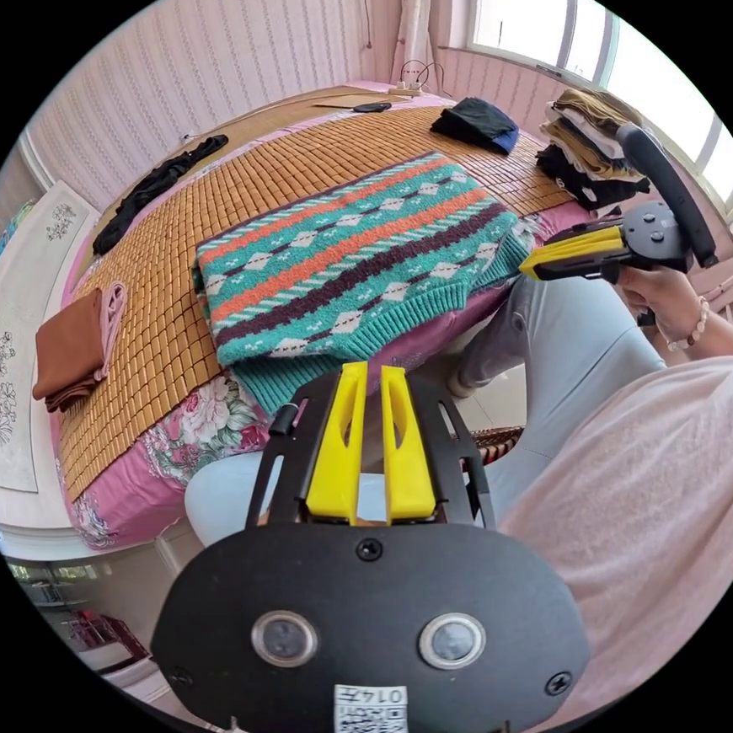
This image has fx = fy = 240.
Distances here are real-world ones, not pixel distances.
Measured point to point, pixel (316, 222) and pixel (282, 263) are 9.4 cm apart.
Measured point to point, pixel (267, 309) and pixel (446, 171) are 42.3 cm apart.
Measured point to point, pixel (308, 200) and pixel (508, 229) are 36.7 cm apart.
Looking through the camera, pixel (308, 200) is about 36.6 cm away.
Seen from the camera, pixel (267, 309) lies at a depth of 31.6 cm.
